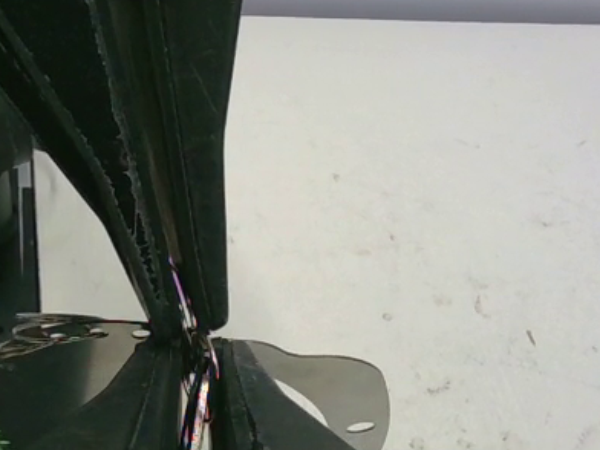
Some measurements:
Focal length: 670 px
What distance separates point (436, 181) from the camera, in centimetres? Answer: Seen from the camera, point (436, 181) lies at a depth of 59.6 centimetres.
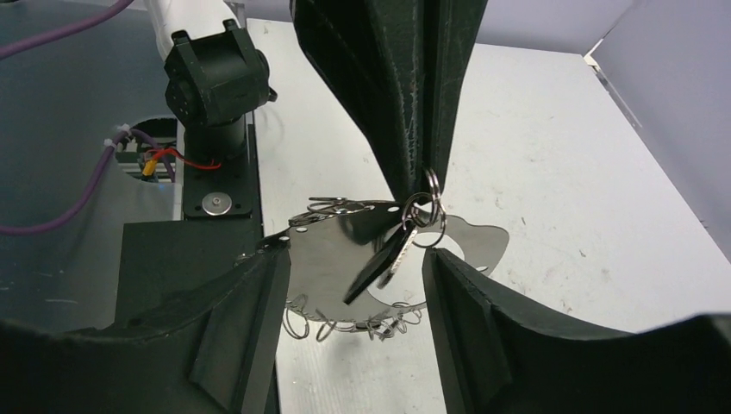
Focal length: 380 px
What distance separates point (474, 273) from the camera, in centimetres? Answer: Seen from the camera, point (474, 273) lies at a depth of 10.9 centimetres.
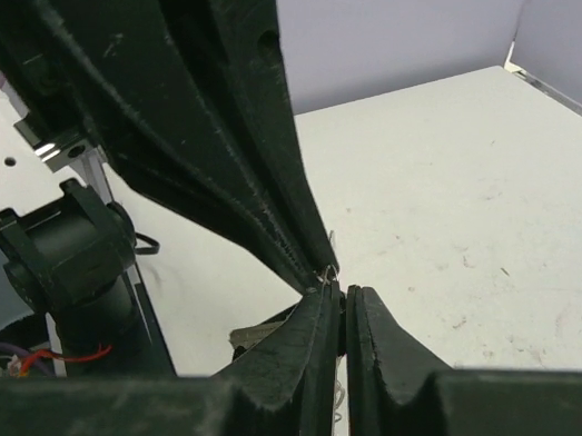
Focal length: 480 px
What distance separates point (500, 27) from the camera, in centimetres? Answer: Seen from the camera, point (500, 27) lies at a depth of 85.7 centimetres.
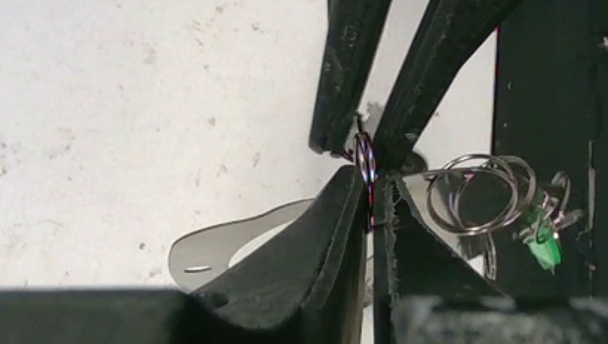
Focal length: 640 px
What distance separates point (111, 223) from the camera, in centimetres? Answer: Seen from the camera, point (111, 223) lies at a depth of 45.7 centimetres.
